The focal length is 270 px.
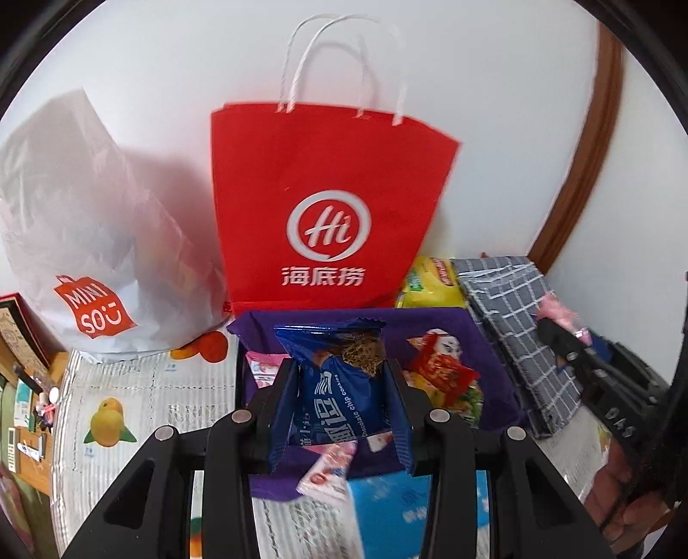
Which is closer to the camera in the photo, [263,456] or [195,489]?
[263,456]

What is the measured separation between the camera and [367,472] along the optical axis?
200 mm

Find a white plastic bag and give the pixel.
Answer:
(86, 241)

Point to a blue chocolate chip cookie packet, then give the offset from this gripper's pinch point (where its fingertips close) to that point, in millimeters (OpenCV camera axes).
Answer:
(340,387), offset (1, 2, -24)

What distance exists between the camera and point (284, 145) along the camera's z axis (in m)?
0.19

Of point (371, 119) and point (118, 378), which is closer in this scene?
point (371, 119)

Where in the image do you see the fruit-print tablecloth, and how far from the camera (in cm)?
(142, 404), 23.0 cm

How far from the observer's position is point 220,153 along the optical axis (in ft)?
0.59

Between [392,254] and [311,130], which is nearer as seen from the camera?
[311,130]

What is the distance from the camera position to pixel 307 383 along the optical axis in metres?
0.11

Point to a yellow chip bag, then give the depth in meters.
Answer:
(430,288), 0.400 meters

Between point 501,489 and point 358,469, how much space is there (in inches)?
7.64

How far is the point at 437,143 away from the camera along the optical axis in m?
0.20

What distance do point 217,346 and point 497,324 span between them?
393 millimetres

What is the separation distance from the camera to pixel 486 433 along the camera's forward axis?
0.07 m

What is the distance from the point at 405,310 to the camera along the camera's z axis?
14.50 inches

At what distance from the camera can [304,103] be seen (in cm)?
24.7

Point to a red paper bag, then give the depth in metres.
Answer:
(331, 207), 0.245 metres

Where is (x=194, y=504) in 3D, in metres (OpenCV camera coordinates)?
(-0.143, 0.202, 0.170)

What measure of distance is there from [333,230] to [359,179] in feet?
0.20

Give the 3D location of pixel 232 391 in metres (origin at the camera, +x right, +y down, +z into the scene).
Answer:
(-0.124, 0.108, 0.275)

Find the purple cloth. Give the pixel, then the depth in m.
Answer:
(497, 391), 0.288 m

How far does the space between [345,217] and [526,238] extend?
0.53 metres
